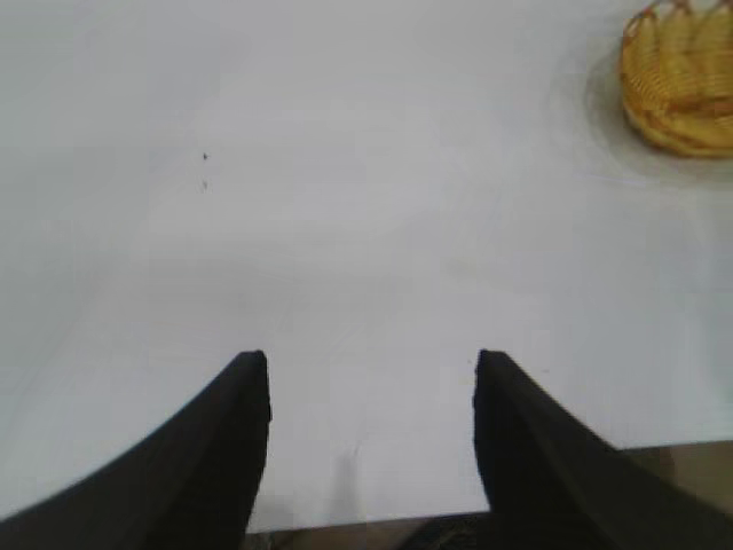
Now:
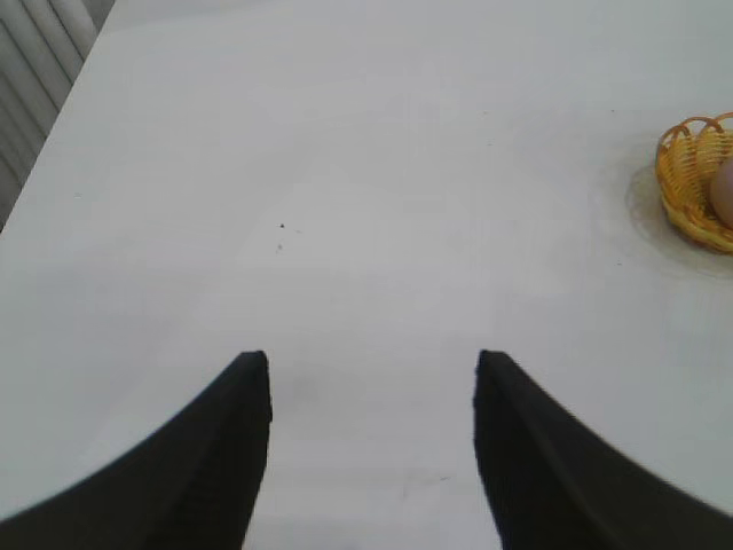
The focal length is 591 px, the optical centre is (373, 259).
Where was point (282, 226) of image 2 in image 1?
[205, 157]
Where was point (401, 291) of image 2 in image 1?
[344, 228]
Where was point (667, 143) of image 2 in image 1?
[631, 32]
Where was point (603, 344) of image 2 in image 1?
[560, 269]
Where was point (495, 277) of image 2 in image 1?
[445, 203]
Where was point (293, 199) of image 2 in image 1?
[214, 126]
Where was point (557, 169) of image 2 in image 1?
[509, 67]
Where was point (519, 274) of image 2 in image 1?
[471, 197]
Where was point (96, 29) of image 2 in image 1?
out of view
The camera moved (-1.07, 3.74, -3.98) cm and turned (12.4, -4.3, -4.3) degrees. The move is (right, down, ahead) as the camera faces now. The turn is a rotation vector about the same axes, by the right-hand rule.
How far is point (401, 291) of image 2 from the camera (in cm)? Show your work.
In image 1: (344, 228)
Lens distortion: small
Without the rotation = (344, 228) rotated by (-12.4, 4.3, 4.3) degrees = (386, 356)
Shift in y = 356 - 291 = 65 px
Pixels from centre = 356 - 259 = 97 px
Depth = (focal length · move down - pixels from centre · move ahead) / shift = (591 · 3.74 - 97 · (-3.98)) / 65 = (2210.34 - (-386.06)) / 65 = 2596.4 / 65 = 39.9 cm
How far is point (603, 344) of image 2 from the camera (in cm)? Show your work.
In image 1: (560, 269)
Lens distortion: small
Without the rotation = (560, 269) rotated by (-12.4, 4.3, 4.3) degrees = (611, 418)
Shift in y = 418 - 344 = 74 px
Pixels from centre = 418 - 259 = 159 px
Depth = (focal length · move down - pixels from centre · move ahead) / shift = (591 · 3.74 - 159 · (-3.98)) / 74 = (2210.34 - (-632.82)) / 74 = 2843.16 / 74 = 38.4 cm
